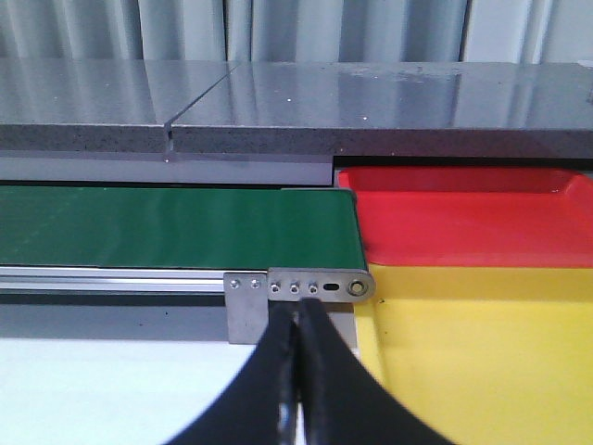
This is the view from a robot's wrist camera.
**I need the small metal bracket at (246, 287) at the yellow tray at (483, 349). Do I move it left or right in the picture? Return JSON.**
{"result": "right"}

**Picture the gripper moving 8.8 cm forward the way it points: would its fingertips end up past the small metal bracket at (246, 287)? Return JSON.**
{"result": false}

